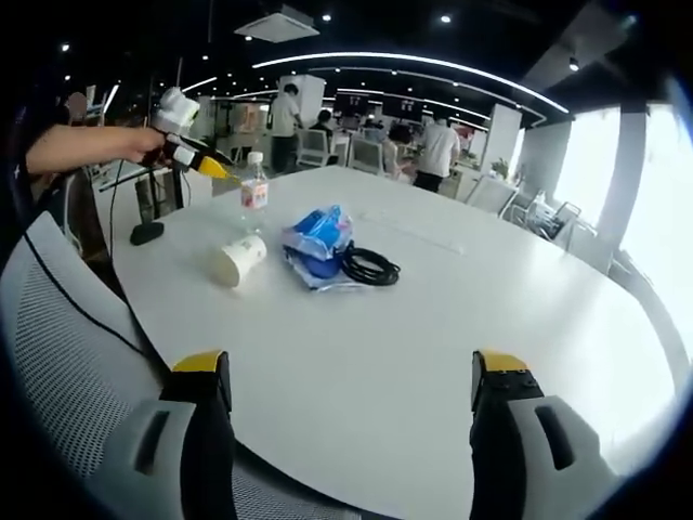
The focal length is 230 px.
Input: I'd like the distance from the camera to the spot at pixel (449, 273). Report lengths in meters.
Output: Its depth is about 0.458 m.
Input: Estimate depth: the spot at pixel (534, 236). Report lengths in meters.
Output: 0.865 m from the camera.
Input: Any idea how far the spot at pixel (225, 173) is from the spot at pixel (336, 317), in meters?
Output: About 0.288 m.
Input: quick check: the spot at pixel (177, 309) or the spot at pixel (327, 145) closer to cam?
Output: The spot at pixel (177, 309), I think.
Input: Please report the distance between the lens and the spot at pixel (225, 173). Report lengths in meters.
Output: Depth: 0.319 m.
Input: Give me the depth of the spot at pixel (325, 330). Report lengths in meters.
Output: I'd say 0.292 m.
Input: Looking at this photo, what's the depth of the spot at pixel (336, 317), in meters?
Output: Maybe 0.314 m.
